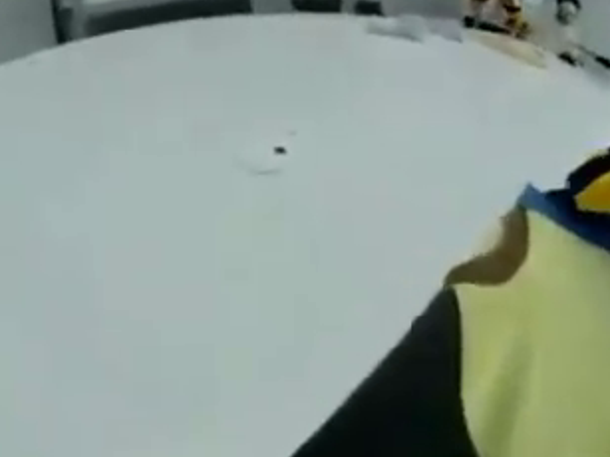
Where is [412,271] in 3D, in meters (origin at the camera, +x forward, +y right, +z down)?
(0.219, 0.057, 0.021)

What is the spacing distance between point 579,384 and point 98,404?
21.3cm

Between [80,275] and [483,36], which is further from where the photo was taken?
[483,36]

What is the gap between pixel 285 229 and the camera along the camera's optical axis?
0.233 metres

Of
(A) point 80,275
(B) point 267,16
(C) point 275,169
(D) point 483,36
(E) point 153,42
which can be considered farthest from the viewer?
(D) point 483,36

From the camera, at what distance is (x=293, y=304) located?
0.189 m

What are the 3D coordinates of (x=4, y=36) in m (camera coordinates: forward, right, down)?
(1.643, -1.492, -1.114)

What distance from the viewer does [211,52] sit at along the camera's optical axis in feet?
1.773

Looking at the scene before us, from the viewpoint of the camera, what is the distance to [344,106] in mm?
404

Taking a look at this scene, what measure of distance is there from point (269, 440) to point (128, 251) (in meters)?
0.124

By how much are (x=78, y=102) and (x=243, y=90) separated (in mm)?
170

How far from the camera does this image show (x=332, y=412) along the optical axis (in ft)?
0.485

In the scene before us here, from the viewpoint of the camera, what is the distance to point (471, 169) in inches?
13.16

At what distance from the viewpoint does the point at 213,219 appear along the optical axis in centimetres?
23.3

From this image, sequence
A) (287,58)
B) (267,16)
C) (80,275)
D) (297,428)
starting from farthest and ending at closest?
(267,16)
(287,58)
(80,275)
(297,428)

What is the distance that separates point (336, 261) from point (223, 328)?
0.237 feet

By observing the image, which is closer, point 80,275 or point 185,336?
point 185,336

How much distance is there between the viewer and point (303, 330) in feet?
0.582

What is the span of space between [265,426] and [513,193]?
27.5 centimetres

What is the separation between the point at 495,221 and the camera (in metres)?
0.275

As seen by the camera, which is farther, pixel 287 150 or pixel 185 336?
pixel 287 150

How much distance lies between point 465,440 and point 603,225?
26.0cm

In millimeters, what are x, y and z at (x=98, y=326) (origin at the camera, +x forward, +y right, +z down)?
(164, -90, 40)
